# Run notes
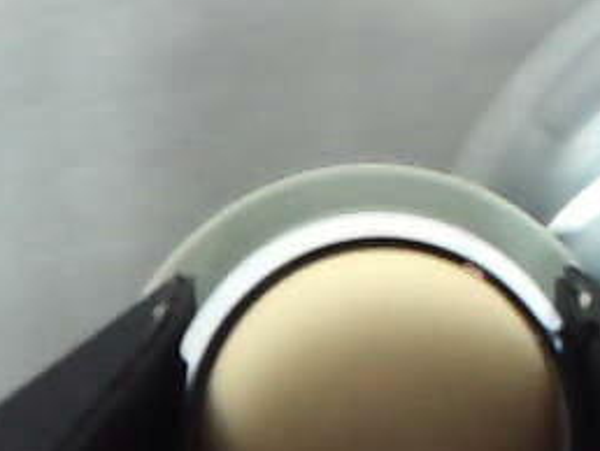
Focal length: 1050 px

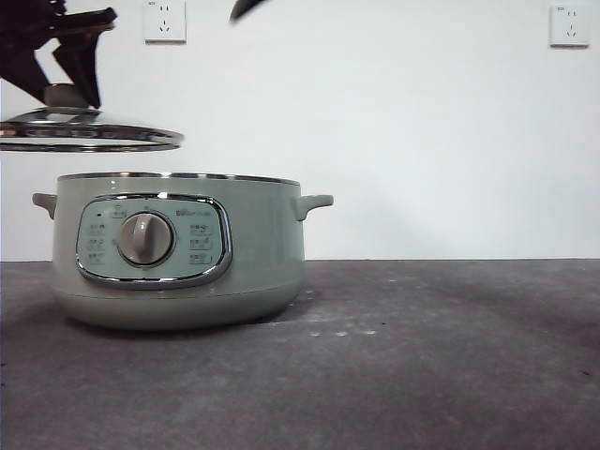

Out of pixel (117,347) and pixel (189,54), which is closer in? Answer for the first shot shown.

pixel (117,347)

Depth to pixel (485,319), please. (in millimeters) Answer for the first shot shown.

109

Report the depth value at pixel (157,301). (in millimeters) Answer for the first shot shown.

124

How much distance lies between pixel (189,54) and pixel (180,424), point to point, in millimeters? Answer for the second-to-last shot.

294

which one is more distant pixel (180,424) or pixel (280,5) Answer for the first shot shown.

pixel (280,5)

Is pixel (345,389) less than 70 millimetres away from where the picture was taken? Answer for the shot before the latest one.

No

